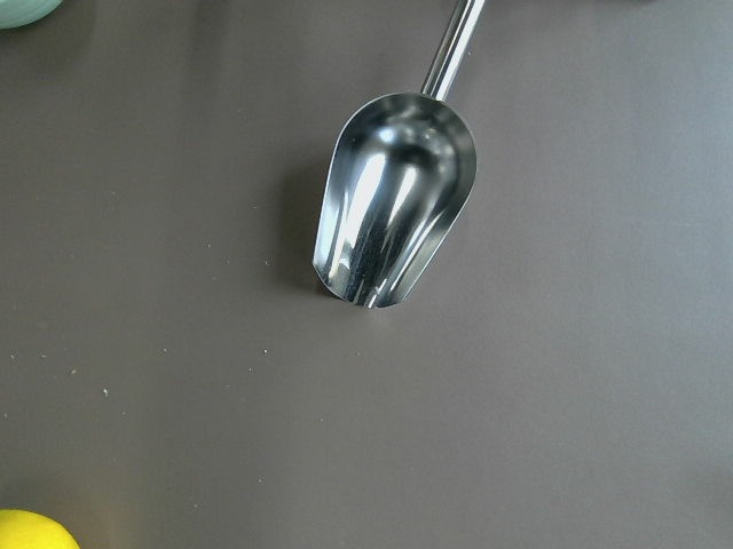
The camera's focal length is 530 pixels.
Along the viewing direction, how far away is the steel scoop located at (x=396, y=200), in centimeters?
The steel scoop located at (x=396, y=200) sits about 37.2 centimeters away.
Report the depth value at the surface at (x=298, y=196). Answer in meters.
About 0.395 meters from the camera.
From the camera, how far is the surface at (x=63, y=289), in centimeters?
38.1 centimeters, roughly.
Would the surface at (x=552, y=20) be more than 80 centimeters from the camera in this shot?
no
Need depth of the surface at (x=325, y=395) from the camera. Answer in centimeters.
Somewhere near 37.1 centimeters.
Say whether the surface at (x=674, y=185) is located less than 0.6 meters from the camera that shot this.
yes
